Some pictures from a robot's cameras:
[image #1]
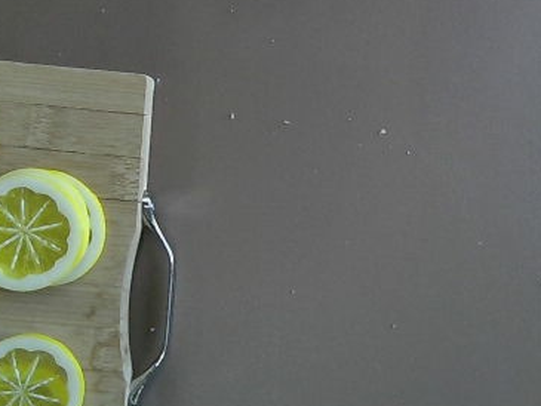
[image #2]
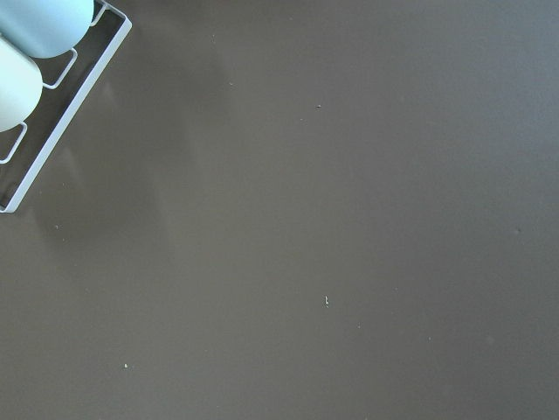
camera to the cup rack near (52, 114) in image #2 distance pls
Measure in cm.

40.2 centimeters.

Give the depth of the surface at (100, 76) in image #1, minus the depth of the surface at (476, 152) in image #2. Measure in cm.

-5.7 centimeters.

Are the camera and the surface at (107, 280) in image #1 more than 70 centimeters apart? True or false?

False.

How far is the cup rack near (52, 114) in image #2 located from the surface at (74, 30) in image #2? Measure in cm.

12.0 centimeters.

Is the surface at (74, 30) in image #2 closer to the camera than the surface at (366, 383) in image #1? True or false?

True.

